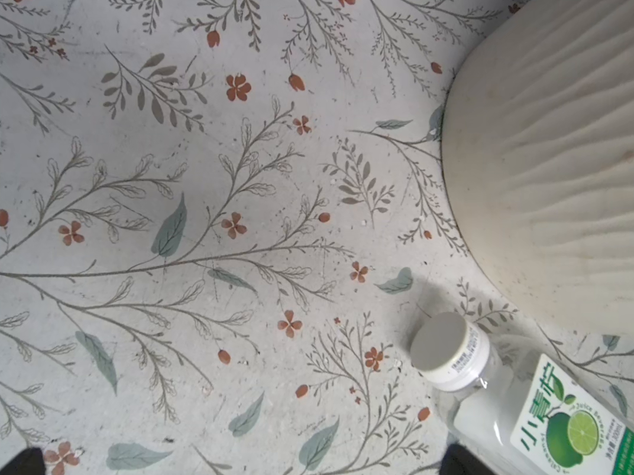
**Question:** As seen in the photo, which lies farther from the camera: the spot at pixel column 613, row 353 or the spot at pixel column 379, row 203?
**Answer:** The spot at pixel column 613, row 353

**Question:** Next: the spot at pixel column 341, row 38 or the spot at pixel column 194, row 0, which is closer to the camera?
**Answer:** The spot at pixel column 194, row 0

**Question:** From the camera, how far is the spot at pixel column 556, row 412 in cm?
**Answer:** 25.4 cm

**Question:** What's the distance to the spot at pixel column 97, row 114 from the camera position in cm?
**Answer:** 19.8 cm

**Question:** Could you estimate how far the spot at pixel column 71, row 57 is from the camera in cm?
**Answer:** 19.6 cm

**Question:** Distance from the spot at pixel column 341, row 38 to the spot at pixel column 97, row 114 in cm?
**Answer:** 16.5 cm

